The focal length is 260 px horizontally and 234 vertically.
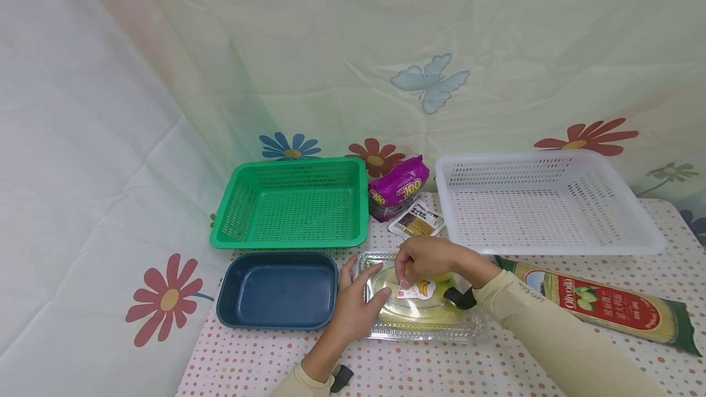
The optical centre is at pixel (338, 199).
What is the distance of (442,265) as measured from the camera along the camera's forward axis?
1.287 feet

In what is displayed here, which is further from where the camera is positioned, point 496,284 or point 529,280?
point 529,280

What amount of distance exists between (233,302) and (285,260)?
0.473ft

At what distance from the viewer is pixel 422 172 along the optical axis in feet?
1.86

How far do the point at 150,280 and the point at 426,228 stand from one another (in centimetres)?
55.9

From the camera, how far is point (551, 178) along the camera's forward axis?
63.1 centimetres

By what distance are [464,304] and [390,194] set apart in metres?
0.26

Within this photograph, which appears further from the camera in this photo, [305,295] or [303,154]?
[303,154]

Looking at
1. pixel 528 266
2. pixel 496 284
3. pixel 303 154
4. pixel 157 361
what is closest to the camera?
pixel 496 284

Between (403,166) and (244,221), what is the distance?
0.44 m

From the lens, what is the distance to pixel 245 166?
71.5 cm

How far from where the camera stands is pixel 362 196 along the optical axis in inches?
23.04

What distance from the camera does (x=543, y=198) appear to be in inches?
24.76

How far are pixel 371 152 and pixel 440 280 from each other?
349 millimetres

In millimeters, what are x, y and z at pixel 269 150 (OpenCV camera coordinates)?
(-177, -140, 668)

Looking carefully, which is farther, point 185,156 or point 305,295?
point 305,295

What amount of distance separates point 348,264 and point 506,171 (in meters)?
0.46

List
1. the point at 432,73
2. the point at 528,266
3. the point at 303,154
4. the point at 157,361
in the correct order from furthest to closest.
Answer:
the point at 303,154 > the point at 528,266 > the point at 157,361 > the point at 432,73

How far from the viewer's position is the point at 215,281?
61.4cm

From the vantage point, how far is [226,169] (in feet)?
2.21

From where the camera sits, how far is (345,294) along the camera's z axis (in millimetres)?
458

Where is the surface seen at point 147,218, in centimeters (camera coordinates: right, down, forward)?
(-32.2, 3.5, 44.0)

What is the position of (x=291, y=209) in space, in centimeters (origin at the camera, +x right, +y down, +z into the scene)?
(-13.2, 2.9, 72.9)
